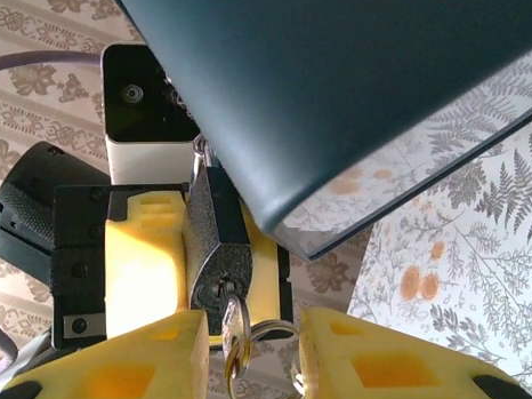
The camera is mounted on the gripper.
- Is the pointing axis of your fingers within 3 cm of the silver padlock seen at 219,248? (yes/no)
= Yes
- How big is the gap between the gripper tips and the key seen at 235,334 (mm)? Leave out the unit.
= 6
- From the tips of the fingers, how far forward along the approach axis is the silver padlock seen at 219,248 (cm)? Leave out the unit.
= 0.9
